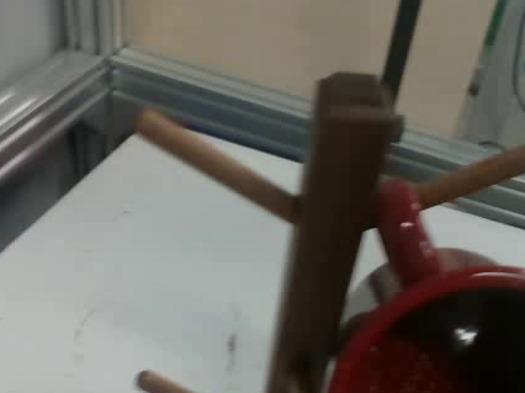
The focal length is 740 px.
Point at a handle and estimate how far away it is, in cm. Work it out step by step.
Pixel: (413, 260)
Opposite edges: (381, 238), (422, 225)
Apparent size = sqrt((422 - 381)**2 + (238 - 225)**2) = 43 px
Actual size ~ 1.3 cm
Depth = focal length * actual size / apparent size = 740 * 1.3 / 43 = 22.4 cm
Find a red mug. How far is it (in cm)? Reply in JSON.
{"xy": [460, 381], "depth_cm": 30.5}
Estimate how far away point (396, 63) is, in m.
0.749
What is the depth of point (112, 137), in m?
1.086
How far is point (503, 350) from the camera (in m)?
0.294
